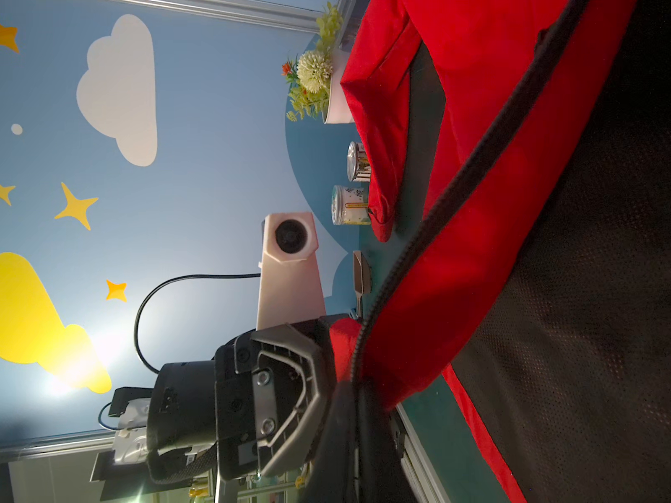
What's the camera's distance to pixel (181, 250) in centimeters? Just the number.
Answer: 76.4
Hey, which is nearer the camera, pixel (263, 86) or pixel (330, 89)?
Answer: pixel (330, 89)
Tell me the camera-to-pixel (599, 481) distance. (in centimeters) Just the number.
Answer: 17.1
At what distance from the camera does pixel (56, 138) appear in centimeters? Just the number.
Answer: 66.7
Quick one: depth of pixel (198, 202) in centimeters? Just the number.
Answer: 74.4
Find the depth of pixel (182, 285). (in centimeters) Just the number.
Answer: 78.3
